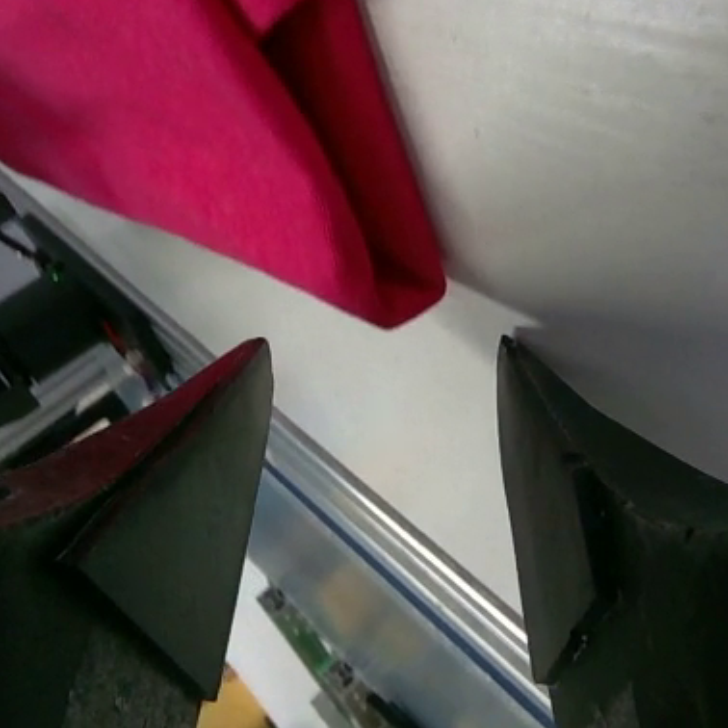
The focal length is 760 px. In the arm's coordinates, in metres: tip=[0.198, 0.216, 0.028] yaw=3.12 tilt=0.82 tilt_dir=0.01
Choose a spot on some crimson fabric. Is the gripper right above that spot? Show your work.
Crimson fabric: pixel (130, 6)
Spot straight below the gripper: (430, 319)
Error right in the image ≈ -0.064 m
Error up in the image ≈ 0.050 m
Image right, in the arm's axes = (cos(yaw), sin(yaw)) = (cos(3.12), sin(3.12)) = (-1.000, 0.022)
Image up, in the arm's axes = (-sin(yaw), cos(yaw)) = (-0.022, -1.000)
Move = error right × image right + error up × image up = -0.064 × (-1.000, 0.022) + 0.050 × (-0.022, -1.000) = (0.063, -0.051) m
Goal = tip + move = (0.198, 0.216) + (0.063, -0.051) = (0.261, 0.165) m
Distance to move = √(0.063² + (-0.051)²) = 0.081 m
Lined up (within 0.02 m)? 0.081 ≥ 0.02, so no
